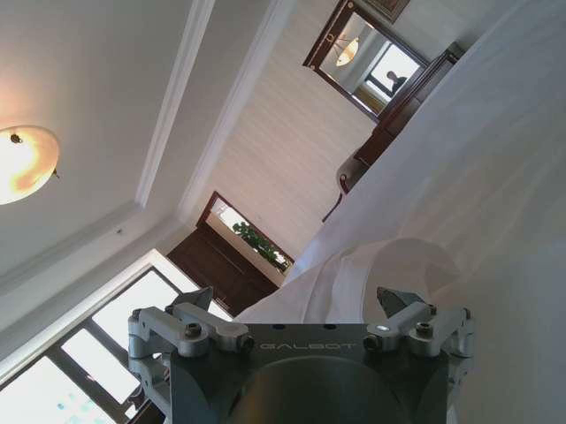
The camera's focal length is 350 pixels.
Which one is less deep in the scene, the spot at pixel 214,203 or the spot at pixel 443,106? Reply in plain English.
Should be the spot at pixel 443,106.
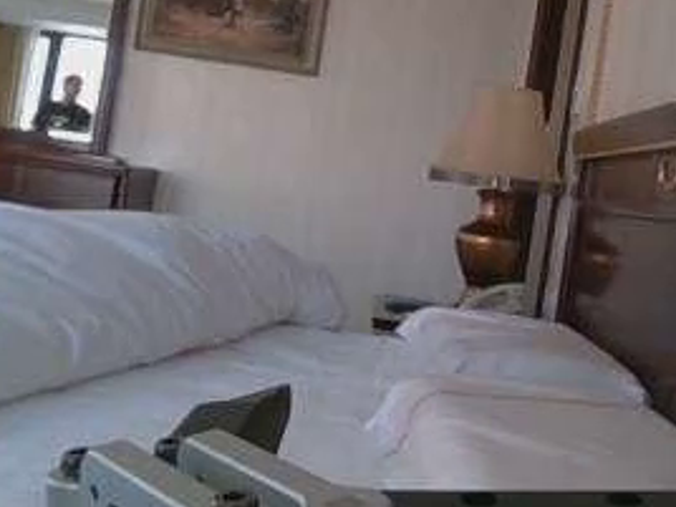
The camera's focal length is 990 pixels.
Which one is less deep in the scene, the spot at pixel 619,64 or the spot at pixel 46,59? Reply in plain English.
Should be the spot at pixel 619,64.
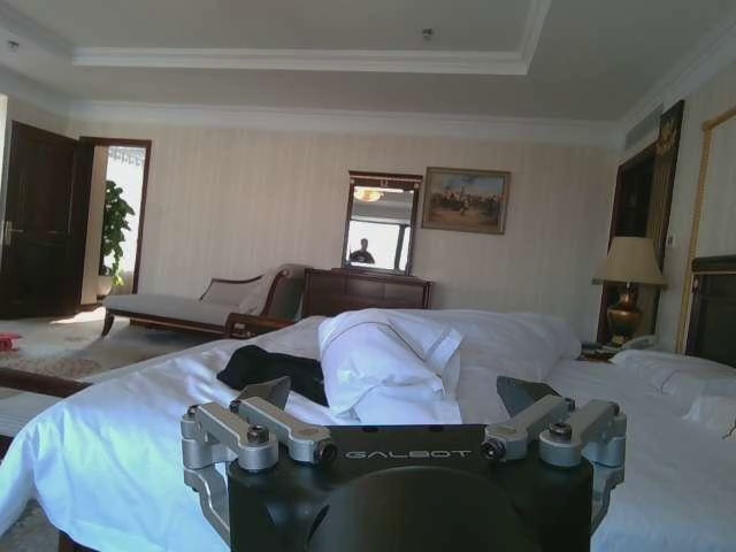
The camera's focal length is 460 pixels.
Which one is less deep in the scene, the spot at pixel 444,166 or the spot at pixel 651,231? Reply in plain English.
Should be the spot at pixel 651,231.
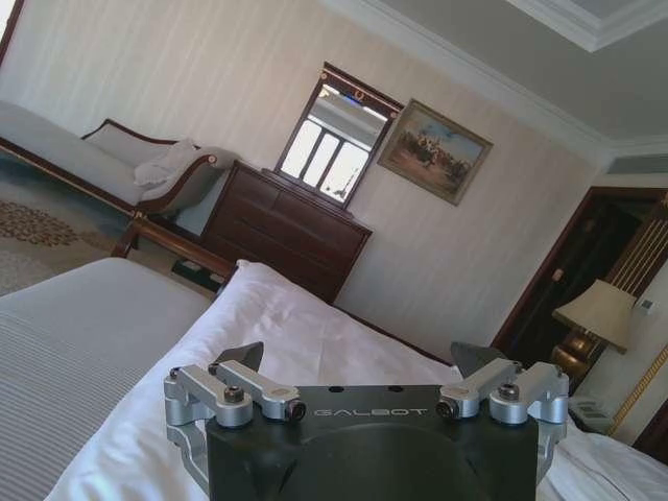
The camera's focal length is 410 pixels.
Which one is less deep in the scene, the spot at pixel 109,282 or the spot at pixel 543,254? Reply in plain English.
Should be the spot at pixel 109,282.
